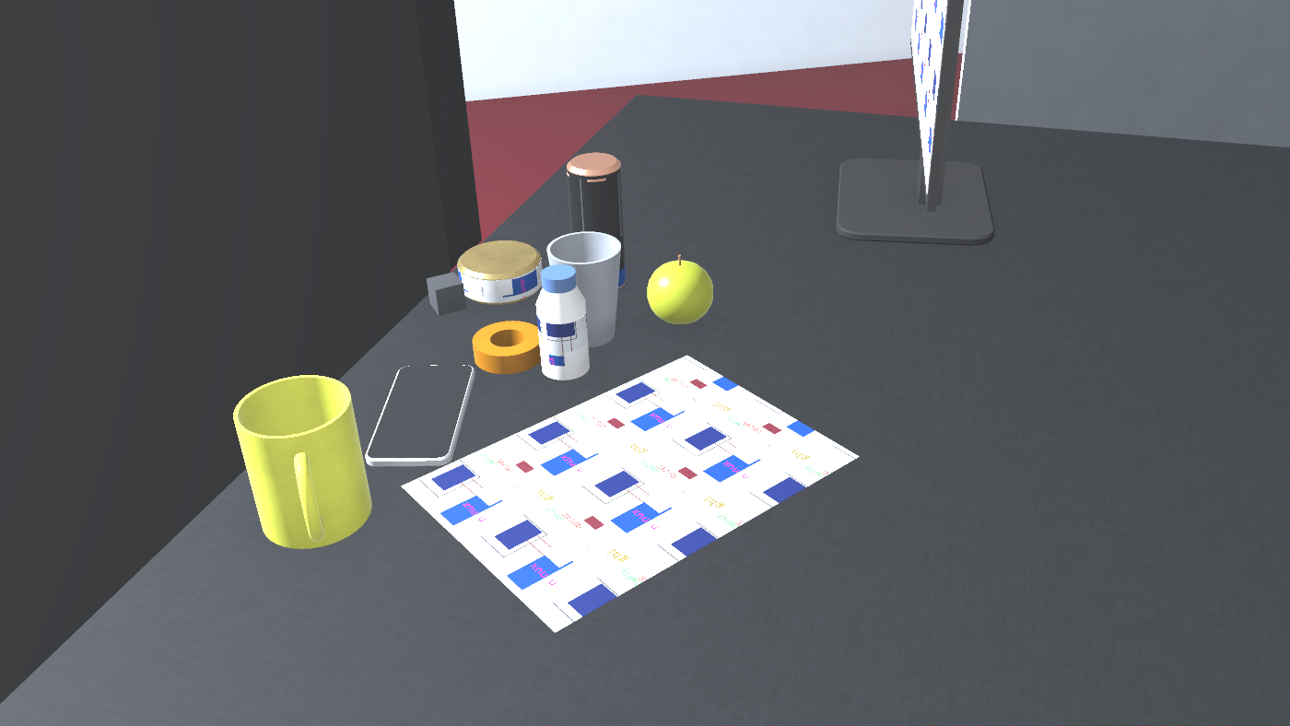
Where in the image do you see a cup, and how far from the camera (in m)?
(592, 277), 1.029 m

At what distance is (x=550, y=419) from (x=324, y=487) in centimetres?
21.8

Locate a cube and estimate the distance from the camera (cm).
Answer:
(446, 293), 112.9 cm

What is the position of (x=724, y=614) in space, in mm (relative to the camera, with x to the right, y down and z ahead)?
(54, 169, 771)

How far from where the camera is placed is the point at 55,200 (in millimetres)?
1157

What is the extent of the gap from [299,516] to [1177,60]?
66.79 inches

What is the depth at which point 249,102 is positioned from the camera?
141.9 cm

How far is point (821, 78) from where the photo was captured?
13.001ft

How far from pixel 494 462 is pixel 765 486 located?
0.218 m

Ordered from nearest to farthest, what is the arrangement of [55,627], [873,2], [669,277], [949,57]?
[949,57] < [669,277] < [55,627] < [873,2]

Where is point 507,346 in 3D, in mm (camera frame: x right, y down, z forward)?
(-125, -15, 1044)

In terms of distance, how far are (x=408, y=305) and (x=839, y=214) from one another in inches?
33.08

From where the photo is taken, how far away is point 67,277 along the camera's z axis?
3.893ft

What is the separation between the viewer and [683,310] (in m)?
1.075

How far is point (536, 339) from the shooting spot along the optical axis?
41.48 inches

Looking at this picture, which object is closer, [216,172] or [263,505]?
[263,505]

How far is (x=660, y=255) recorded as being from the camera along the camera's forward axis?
1.236 m

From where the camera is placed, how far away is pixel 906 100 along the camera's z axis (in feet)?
12.277

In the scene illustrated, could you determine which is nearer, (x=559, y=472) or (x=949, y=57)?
(x=559, y=472)
